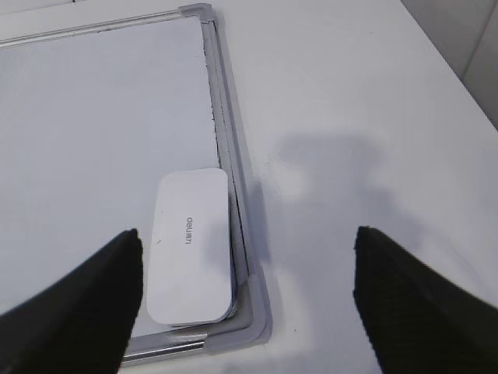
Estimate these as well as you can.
In this image, is the eraser @ (192, 245) narrower than 10 cm? Yes or no?
=> yes
What is the depth value of the eraser @ (192, 245)? Tell me briefly.
=> Around 29 cm.
